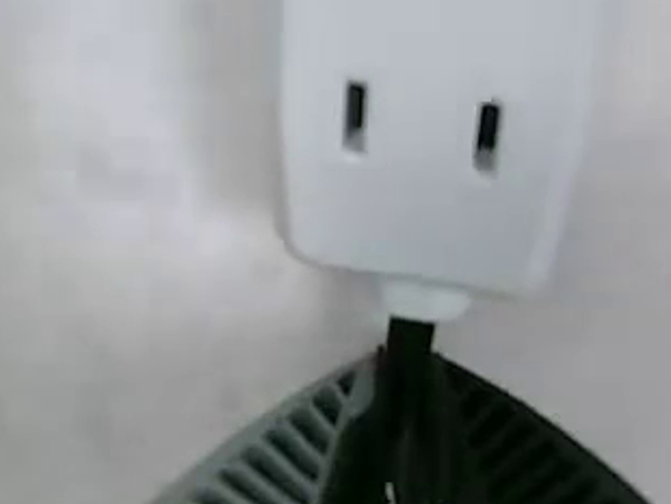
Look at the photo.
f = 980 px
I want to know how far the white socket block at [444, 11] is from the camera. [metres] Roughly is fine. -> Roughly 0.08 meters.
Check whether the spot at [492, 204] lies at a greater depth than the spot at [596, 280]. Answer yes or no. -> no
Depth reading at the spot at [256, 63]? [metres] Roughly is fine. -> Its depth is about 0.11 meters.
